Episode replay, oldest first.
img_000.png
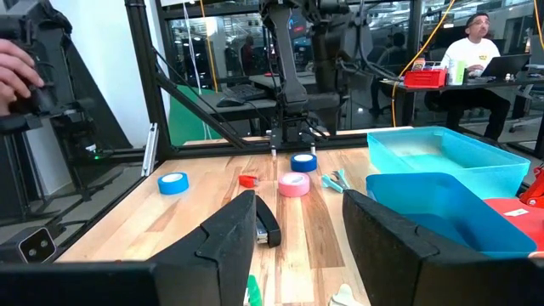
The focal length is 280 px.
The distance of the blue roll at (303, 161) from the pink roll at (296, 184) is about 0.1 m.
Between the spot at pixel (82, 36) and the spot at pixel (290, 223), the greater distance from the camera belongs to the spot at pixel (82, 36).
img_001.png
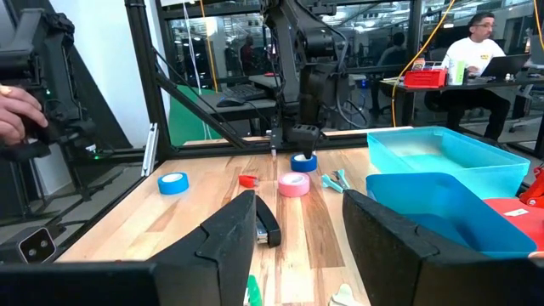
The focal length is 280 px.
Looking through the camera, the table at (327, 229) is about 0.4 m away.
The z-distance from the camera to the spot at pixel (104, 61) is 2.7 m.
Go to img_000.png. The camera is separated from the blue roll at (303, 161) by 0.6 m.
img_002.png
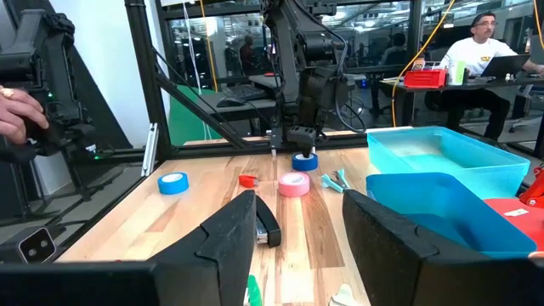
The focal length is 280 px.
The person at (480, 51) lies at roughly 2.3 m from the camera.
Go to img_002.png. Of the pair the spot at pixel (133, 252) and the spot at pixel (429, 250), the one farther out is the spot at pixel (133, 252).
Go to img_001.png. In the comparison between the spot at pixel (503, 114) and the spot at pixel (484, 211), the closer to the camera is the spot at pixel (484, 211).
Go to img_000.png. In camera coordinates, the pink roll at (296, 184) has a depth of 0.5 m.
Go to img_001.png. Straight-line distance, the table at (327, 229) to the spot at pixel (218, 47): 3.5 m.
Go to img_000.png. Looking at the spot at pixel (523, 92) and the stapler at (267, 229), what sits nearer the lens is the stapler at (267, 229).
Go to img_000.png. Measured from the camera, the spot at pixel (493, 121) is 2.9 m away.
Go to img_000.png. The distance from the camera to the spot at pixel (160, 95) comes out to 0.7 m.
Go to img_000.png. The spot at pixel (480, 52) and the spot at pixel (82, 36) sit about 3.5 m from each other.
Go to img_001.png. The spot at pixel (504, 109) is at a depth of 2.8 m.
